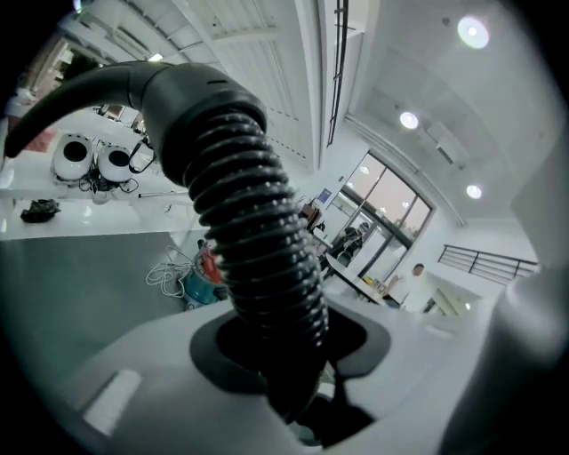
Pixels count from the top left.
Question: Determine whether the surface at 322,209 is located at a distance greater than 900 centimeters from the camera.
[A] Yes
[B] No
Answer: [B] No

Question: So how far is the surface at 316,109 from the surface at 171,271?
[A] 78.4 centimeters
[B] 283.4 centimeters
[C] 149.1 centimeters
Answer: [B] 283.4 centimeters

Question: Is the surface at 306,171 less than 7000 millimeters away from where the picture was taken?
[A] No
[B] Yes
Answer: [B] Yes

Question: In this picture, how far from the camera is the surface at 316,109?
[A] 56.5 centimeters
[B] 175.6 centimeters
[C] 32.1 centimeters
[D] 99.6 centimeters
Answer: [B] 175.6 centimeters

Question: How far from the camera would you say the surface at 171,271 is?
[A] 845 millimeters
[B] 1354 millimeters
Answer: [A] 845 millimeters

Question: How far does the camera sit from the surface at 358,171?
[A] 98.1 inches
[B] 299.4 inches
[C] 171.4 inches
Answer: [C] 171.4 inches

